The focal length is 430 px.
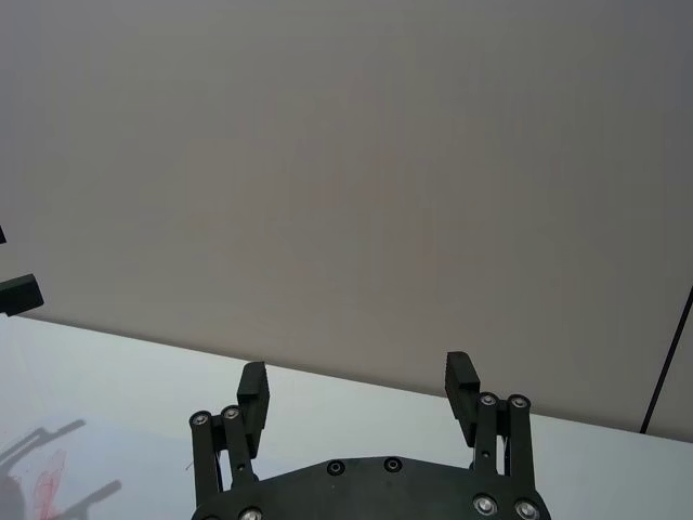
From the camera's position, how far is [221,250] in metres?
0.439

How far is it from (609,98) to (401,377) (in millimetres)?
314

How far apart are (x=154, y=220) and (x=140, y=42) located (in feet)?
0.553

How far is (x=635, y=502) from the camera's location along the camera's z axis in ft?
1.095

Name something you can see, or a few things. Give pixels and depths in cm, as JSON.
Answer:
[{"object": "grey wall", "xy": [326, 163], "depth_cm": 37.6}]

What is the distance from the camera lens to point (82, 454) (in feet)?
1.162

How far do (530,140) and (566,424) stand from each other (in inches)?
10.60

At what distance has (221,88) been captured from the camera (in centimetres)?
37.4

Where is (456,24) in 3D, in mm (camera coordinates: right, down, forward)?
(80, -176, 315)

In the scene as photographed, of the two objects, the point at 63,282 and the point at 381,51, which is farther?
the point at 63,282

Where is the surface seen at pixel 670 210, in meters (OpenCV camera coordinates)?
(0.250, -0.038, 0.327)

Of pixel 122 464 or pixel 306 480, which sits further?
pixel 122 464

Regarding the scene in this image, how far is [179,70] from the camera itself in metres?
0.377

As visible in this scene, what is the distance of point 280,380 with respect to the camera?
17.64 inches

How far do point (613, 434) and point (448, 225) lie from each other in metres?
0.251

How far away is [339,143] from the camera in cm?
36.7

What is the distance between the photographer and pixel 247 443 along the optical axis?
5.00 inches

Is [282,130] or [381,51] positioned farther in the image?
[282,130]
